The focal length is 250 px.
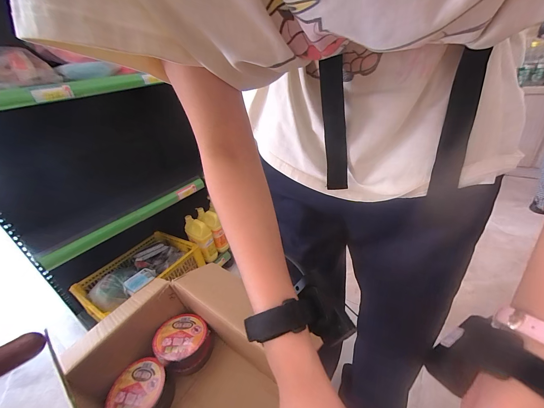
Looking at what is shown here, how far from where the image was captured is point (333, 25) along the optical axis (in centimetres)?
17.2

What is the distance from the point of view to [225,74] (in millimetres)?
224

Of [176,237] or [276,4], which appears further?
[176,237]

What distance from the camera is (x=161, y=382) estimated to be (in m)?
0.413

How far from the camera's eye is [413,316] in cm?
43.7

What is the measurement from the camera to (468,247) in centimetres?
38.0

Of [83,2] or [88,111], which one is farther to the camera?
[88,111]

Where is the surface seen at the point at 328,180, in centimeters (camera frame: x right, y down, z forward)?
(8.9, -3.8, 39.2)

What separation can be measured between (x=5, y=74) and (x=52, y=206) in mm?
511

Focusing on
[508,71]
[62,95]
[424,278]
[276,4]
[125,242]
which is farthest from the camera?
[125,242]

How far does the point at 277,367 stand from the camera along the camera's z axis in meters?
0.211

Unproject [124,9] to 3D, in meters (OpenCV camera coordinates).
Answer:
(-0.098, -0.129, 0.165)

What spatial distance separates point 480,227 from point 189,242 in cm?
104.5

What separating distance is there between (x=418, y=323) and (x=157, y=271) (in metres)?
0.917

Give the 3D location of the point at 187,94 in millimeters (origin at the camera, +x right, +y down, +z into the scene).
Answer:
(-80, -103, 234)

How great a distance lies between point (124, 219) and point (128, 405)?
23.10 inches

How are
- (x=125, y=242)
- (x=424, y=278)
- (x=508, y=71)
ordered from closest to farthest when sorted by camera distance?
(x=508, y=71), (x=424, y=278), (x=125, y=242)

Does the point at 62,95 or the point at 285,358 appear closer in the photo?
the point at 285,358

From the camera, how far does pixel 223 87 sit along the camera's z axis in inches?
9.62

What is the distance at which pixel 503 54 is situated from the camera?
286 millimetres

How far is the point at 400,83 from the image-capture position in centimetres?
31.4

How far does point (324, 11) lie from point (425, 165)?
9.86 inches

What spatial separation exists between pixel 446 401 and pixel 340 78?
996mm
